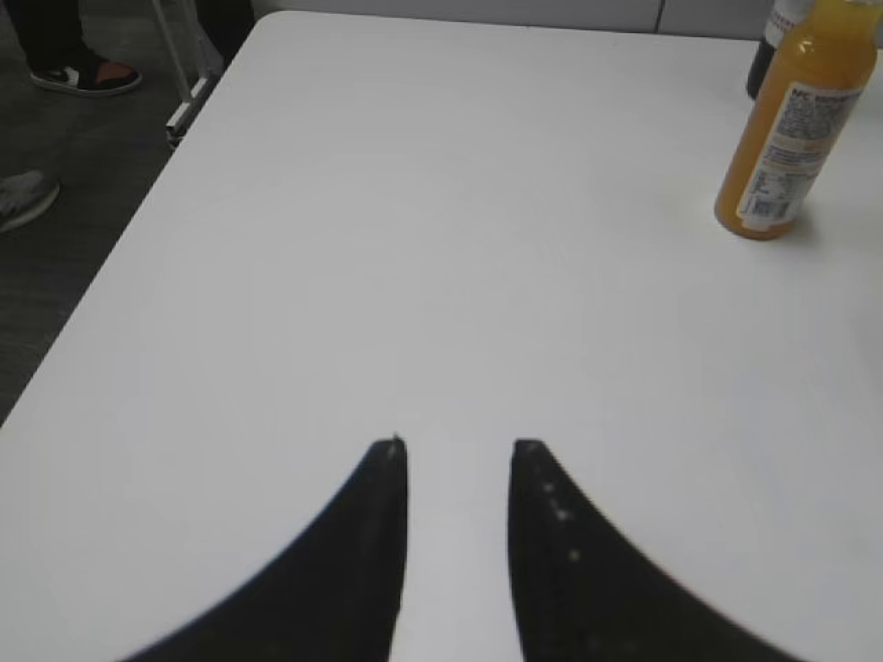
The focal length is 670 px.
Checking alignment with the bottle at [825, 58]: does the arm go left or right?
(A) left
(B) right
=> B
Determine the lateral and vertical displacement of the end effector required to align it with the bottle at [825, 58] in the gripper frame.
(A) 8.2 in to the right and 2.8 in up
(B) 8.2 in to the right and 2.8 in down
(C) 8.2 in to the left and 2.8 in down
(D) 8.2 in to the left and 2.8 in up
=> A
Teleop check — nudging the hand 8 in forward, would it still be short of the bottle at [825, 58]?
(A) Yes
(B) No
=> A
